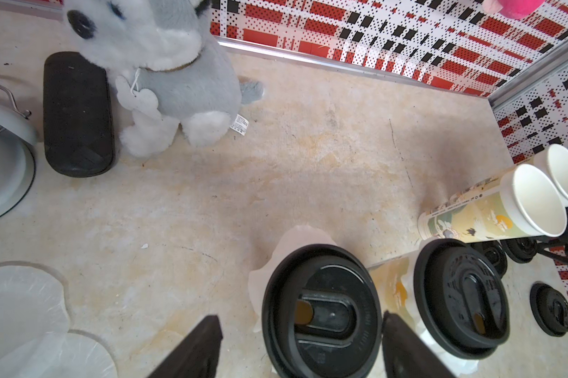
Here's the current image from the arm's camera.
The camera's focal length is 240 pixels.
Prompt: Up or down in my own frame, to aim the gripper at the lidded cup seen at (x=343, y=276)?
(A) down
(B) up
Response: A

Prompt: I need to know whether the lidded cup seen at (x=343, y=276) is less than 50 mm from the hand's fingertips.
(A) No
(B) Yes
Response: A

